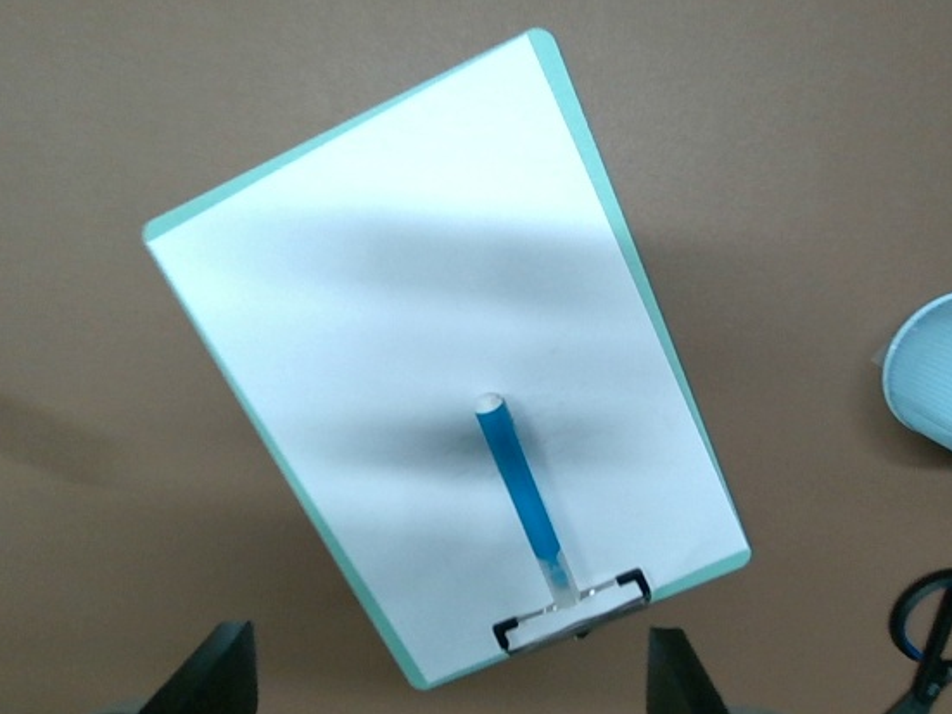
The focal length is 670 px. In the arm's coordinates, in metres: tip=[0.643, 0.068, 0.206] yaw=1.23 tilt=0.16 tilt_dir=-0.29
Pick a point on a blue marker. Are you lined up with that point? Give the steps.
Blue marker: pixel (491, 410)
Where the gripper would land: (474, 413)
Error right in the picture ≈ 0.010 m
Error up in the picture ≈ 0.002 m
Picture right, in the arm's axes = (cos(yaw), sin(yaw)) = (cos(1.23), sin(1.23)) = (0.334, 0.942)
Picture up, in the arm's axes = (-sin(yaw), cos(yaw)) = (-0.942, 0.334)
Move = error right · picture right + error up · picture up = 0.010 · (0.334, 0.942) + 0.002 · (-0.942, 0.334) = (0.001, 0.010) m
New position = tip + move = (0.643, 0.068) + (0.001, 0.010) = (0.644, 0.078) m
Distance to move = √(0.001² + 0.010²) = 0.010 m
Lined up (within 0.02 m)? 0.010 < 0.02, so yes
